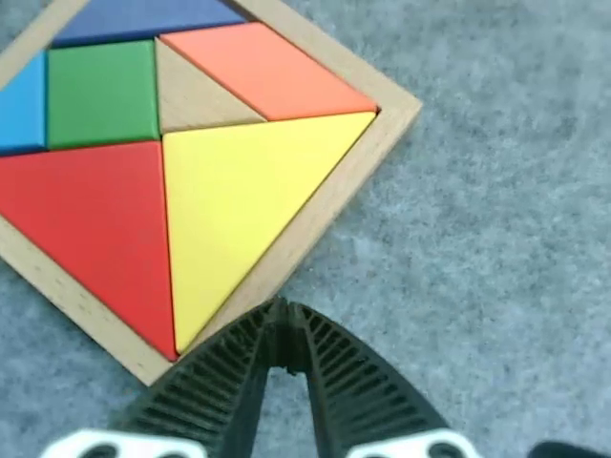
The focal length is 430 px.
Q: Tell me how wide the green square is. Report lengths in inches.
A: 1.4
